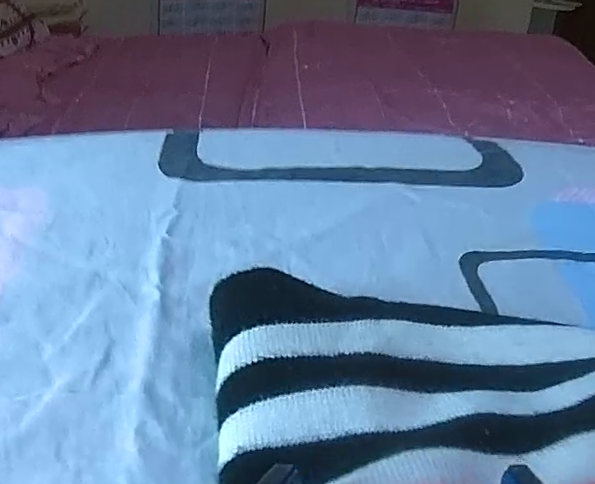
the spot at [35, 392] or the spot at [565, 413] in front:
The spot at [565, 413].
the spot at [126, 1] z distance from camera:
225.8cm.
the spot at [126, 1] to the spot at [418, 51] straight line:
121.3cm.
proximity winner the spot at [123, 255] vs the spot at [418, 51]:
The spot at [123, 255].
